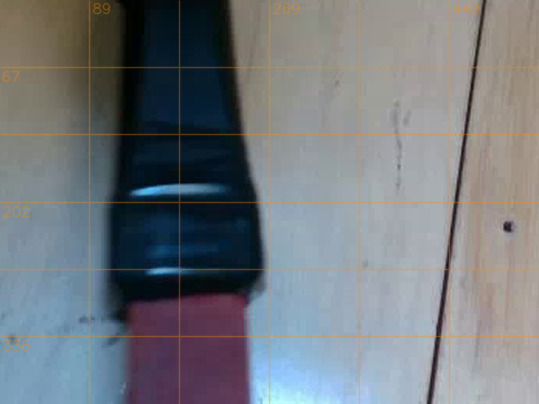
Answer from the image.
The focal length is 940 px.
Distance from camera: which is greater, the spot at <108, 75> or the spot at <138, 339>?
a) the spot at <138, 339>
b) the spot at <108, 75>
b
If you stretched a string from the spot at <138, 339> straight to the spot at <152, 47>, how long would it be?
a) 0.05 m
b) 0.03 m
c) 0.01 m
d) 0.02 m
a
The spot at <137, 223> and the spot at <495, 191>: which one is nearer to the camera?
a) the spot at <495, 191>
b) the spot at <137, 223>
b
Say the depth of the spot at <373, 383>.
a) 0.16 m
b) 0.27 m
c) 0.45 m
b
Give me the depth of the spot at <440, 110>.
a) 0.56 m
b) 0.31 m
b
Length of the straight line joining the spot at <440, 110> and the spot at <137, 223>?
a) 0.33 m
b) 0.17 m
b
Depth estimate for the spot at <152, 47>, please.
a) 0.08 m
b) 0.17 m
b
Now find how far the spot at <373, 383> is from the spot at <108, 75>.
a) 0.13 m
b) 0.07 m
a
